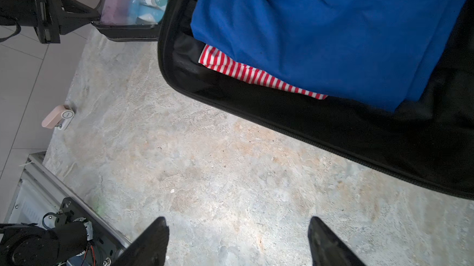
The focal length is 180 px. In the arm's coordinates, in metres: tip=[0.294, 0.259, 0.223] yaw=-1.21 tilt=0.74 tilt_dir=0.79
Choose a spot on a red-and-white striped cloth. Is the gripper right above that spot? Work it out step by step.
Red-and-white striped cloth: pixel (253, 75)
Spot straight below the gripper: (279, 182)
Error right in the picture: about -0.024 m
Error up in the picture: about 0.147 m
Picture right, in the arm's axes = (cos(yaw), sin(yaw)) = (cos(-1.21), sin(-1.21)) = (0.353, -0.936)
Picture up, in the arm's axes = (-sin(yaw), cos(yaw)) = (0.936, 0.353)
Move = error right * picture right + error up * picture up = -0.024 * (0.353, -0.936) + 0.147 * (0.936, 0.353) = (0.129, 0.074) m
New position = tip + move = (0.294, 0.259) + (0.129, 0.074) = (0.423, 0.333) m
Distance to move = sqrt(0.129^2 + 0.074^2) = 0.149 m
Lined up (within 0.02 m)? 0.149 >= 0.02, so no
